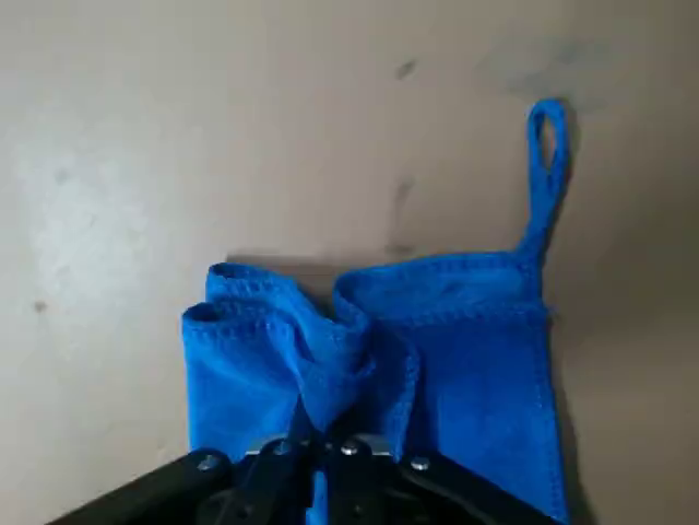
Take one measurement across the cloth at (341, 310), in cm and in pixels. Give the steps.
Real span ≈ 12.1 cm
Edges: (188, 310), (546, 311)
Span in the image = sqrt((546 - 188)^2 + (311 - 310)^2) = 358 px
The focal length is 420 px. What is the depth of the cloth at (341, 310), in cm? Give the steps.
Depth = focal length * real span / span in the image = 420 * 12.1 / 358 = 14.2 cm
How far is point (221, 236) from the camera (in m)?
0.147
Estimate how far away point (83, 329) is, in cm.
16.7
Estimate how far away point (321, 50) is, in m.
0.123
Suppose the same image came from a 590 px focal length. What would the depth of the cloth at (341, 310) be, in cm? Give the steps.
Depth = focal length * real span / span in the image = 590 * 12.1 / 358 = 19.9 cm
